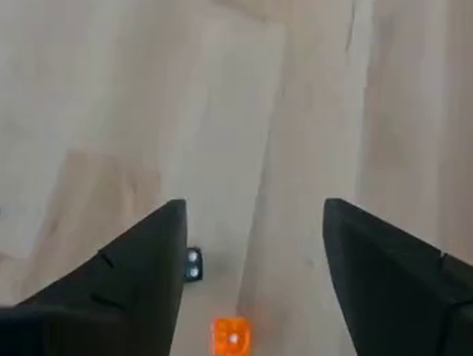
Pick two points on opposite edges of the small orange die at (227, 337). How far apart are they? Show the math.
True size ≈ 1.5 cm
Edge pixels: (211, 337), (250, 337)
Apparent size = 250 − 211 = 39 px
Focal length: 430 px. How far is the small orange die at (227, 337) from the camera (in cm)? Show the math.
Distance = focal length × true size / apparent size = 430 × 1.5 / 39 = 16.5 cm
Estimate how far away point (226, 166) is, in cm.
20.0
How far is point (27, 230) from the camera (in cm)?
17.8
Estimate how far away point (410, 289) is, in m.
0.068
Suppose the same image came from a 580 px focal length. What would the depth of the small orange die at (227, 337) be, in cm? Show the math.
Distance = focal length × true size / apparent size = 580 × 1.5 / 39 = 22.3 cm
